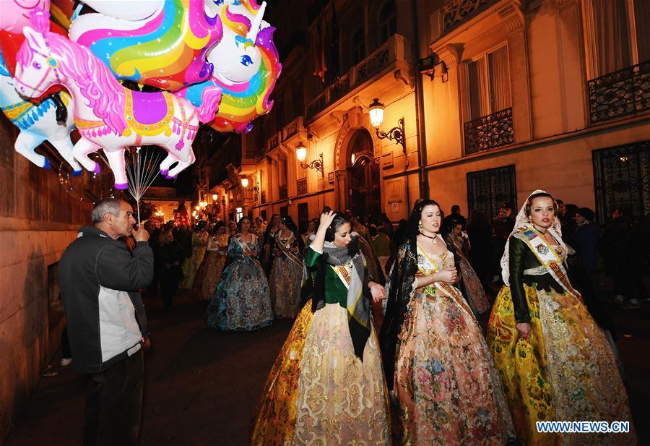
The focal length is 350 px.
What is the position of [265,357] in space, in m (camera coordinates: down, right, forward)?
(1.91, -0.85, 4.90)

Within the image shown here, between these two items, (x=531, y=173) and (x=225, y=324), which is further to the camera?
(x=531, y=173)

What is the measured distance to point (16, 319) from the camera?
11.2 ft

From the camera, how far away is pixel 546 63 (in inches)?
315

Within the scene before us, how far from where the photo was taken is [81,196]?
732 cm

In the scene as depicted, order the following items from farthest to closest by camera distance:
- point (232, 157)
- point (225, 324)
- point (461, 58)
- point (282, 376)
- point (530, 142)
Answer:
point (232, 157)
point (461, 58)
point (530, 142)
point (225, 324)
point (282, 376)

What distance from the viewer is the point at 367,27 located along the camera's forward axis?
43.0 ft

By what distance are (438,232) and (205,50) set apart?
2.34 m

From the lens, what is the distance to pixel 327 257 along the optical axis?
2.84 meters

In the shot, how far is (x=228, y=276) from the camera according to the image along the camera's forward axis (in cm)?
652

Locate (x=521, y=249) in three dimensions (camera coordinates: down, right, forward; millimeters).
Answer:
(234, 1721, 3020)

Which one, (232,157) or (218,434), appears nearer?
(218,434)

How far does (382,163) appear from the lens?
1232 cm

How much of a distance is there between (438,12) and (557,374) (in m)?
10.2

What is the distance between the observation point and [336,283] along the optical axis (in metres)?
2.78

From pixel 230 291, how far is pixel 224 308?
1.03 ft

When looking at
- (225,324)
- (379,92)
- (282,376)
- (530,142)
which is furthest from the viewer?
(379,92)

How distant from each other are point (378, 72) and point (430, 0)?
255cm

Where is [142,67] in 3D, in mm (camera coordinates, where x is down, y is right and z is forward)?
(-997, -1171, 2217)

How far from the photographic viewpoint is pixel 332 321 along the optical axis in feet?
8.92

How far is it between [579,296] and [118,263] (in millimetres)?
3633

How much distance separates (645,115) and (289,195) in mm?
15627

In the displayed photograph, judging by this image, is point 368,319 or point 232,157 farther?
point 232,157
